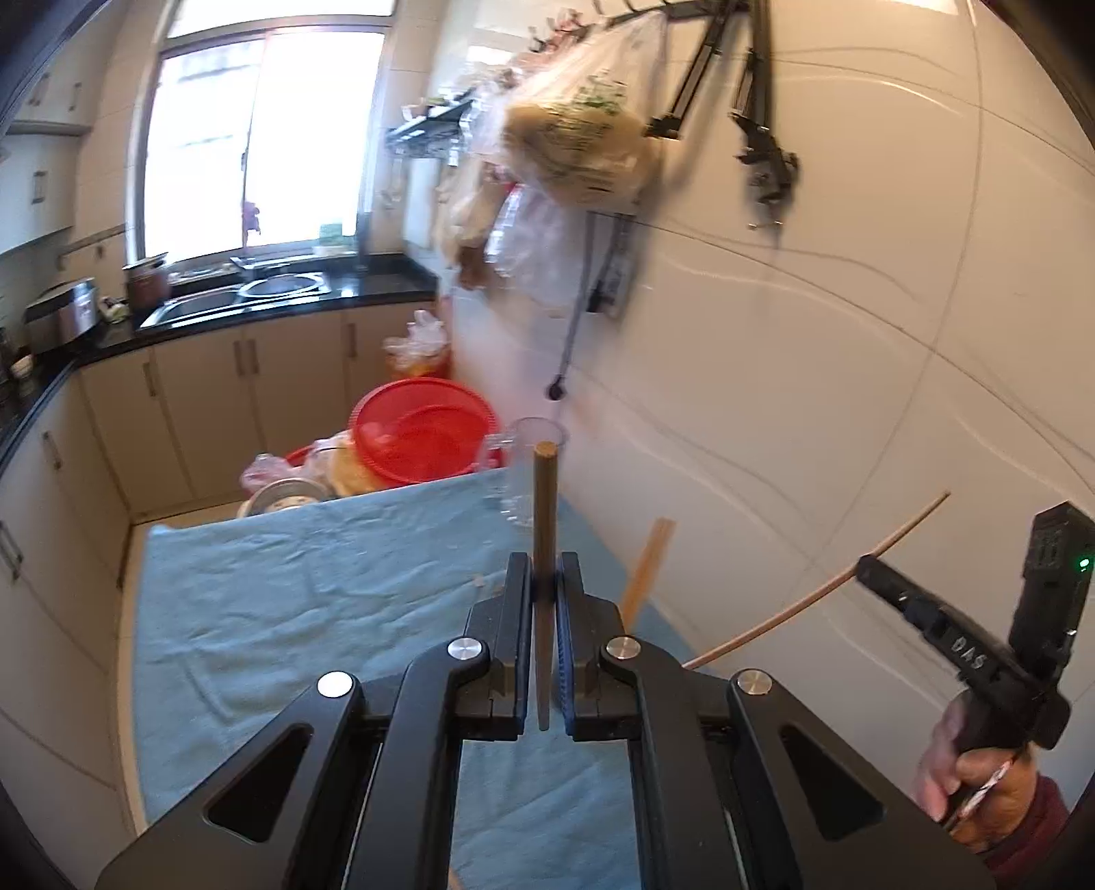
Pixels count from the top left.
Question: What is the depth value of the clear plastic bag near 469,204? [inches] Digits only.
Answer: 33.1

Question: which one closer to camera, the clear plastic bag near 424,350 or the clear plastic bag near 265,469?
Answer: clear plastic bag near 265,469

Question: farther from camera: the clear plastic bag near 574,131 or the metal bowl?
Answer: metal bowl

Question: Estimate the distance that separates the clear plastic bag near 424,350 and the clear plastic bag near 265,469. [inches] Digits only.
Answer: 24.5

